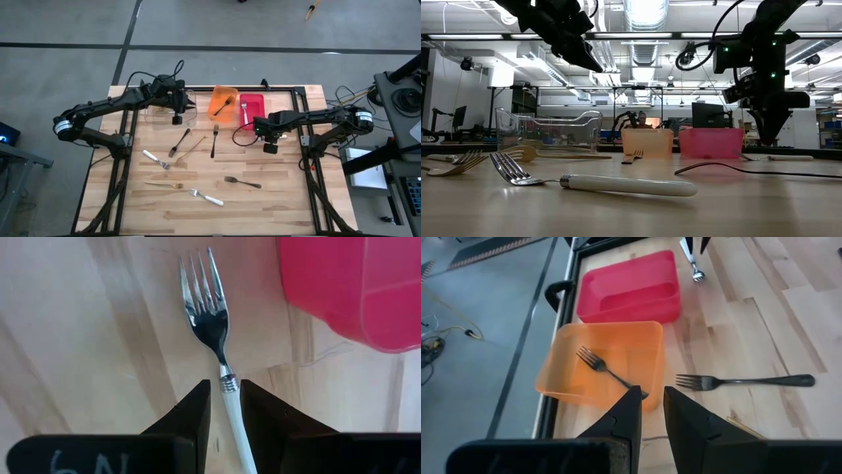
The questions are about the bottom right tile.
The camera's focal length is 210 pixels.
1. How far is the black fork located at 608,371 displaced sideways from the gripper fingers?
Left: 5.4 cm
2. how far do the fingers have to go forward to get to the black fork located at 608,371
24.3 cm
